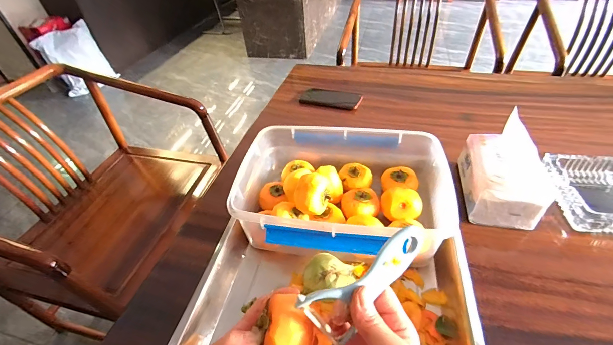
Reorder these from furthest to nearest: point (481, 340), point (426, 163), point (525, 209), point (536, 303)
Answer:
point (426, 163), point (525, 209), point (536, 303), point (481, 340)

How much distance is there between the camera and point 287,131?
21.32 inches

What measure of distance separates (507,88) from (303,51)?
2106 mm

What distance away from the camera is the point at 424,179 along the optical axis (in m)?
0.530

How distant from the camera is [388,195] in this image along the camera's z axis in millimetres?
476

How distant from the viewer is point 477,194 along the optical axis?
1.518 ft

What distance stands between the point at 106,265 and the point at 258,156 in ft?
2.061

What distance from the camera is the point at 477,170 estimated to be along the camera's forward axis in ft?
1.581

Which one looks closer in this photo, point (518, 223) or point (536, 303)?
point (536, 303)

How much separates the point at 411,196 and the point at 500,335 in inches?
8.19

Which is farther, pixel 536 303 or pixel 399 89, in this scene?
pixel 399 89

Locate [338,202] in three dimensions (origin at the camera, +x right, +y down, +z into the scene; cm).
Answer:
(5.5, 5.2, 50.5)

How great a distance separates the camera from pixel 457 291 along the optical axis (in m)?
0.374

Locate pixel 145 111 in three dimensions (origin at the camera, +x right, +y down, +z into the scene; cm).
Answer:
(-119.9, -45.7, 221.0)

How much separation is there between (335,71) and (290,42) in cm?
182.5

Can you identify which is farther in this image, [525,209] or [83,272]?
[83,272]

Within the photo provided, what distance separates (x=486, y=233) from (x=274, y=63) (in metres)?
2.522

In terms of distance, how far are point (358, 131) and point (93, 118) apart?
100.76 inches

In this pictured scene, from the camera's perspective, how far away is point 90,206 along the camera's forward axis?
1.021 m

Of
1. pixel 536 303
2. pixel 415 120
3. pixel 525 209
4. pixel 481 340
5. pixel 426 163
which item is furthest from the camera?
pixel 415 120

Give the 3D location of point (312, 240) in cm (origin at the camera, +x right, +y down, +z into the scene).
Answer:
(0.8, 9.0, 39.0)

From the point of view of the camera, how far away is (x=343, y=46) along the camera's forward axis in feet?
3.990

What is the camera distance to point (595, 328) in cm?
36.8
